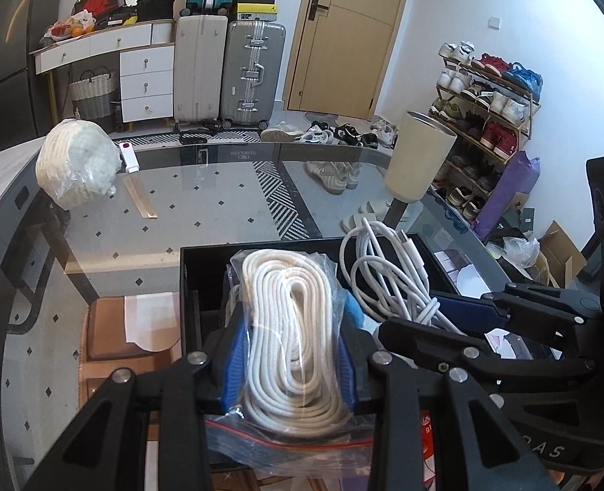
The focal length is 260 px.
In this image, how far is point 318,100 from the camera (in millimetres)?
2034

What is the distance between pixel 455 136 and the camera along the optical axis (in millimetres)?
305

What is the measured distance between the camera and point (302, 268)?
0.119 meters

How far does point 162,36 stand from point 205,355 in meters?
1.673

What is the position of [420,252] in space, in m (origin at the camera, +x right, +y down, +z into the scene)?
(0.093, 0.006, 0.190)

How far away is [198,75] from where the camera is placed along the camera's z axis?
1.187 meters

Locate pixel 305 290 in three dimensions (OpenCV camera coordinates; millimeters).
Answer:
(1, 20, 112)

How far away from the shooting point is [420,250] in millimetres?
189

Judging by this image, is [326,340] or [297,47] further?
[297,47]

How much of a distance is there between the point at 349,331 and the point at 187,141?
4.831ft

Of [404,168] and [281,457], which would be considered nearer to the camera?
[281,457]

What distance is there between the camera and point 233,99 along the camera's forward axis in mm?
1366

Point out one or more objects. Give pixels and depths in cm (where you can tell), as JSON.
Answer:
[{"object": "cream cup", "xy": [420, 155], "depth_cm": 31.9}, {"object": "glass desk", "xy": [214, 196]}, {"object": "black box", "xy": [191, 281]}]

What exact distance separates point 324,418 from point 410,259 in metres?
0.099

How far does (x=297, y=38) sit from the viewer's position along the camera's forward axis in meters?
1.550

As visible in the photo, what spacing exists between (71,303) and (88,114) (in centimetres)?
173.5

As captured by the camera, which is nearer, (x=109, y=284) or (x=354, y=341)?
(x=354, y=341)

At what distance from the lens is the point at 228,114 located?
56.36 inches
